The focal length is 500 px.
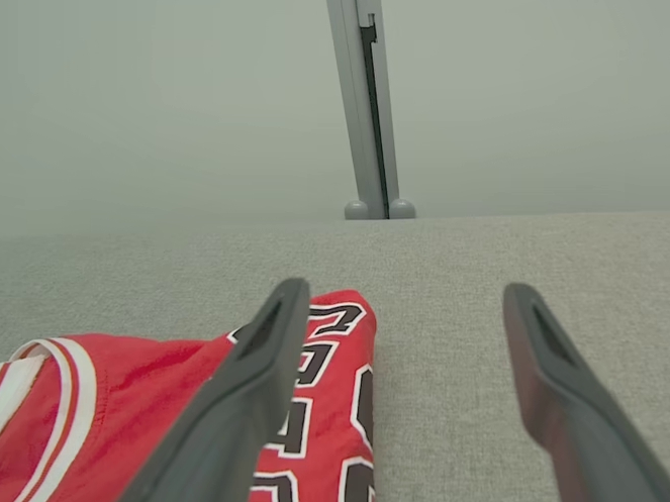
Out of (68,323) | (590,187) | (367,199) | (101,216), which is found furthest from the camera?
(101,216)

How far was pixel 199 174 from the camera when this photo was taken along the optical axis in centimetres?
81.6

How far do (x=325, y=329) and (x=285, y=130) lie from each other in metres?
0.531

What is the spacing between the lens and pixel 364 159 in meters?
0.734

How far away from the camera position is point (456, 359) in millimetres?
283

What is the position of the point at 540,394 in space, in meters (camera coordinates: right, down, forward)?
(0.035, 0.024, 0.079)

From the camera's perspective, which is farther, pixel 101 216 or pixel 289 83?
pixel 101 216

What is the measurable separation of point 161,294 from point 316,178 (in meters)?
0.407

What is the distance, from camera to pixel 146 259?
466mm

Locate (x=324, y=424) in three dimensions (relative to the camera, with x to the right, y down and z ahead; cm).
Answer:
(-0.4, 7.8, 22.0)

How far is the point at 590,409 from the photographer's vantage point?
0.070m

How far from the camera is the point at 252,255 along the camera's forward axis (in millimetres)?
440

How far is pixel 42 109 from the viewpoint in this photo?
2.715ft

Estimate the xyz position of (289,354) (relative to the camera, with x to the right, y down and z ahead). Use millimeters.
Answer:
(-8, 19, 91)

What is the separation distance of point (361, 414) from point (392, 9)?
55.2 centimetres

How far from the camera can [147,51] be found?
28.85 inches

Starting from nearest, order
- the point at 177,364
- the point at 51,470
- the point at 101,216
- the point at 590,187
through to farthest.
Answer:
the point at 51,470, the point at 177,364, the point at 590,187, the point at 101,216

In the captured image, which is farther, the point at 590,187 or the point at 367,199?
the point at 367,199

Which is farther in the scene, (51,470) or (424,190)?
(424,190)

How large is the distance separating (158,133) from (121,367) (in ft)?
1.923

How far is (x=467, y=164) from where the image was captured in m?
0.697

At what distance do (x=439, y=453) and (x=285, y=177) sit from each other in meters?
0.601

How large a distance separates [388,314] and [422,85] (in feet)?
1.413
